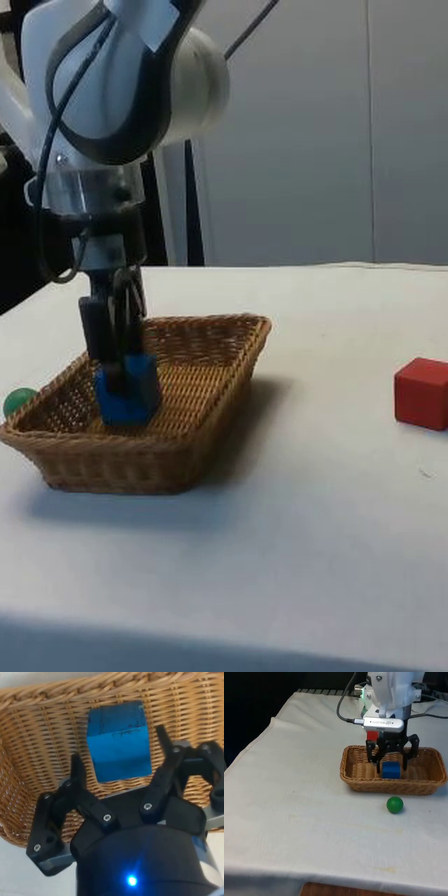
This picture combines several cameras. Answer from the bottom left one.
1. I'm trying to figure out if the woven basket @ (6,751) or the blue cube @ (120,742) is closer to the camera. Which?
blue cube
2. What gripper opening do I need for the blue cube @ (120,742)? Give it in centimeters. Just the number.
4.8
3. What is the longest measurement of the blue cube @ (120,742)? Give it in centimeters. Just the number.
6.8
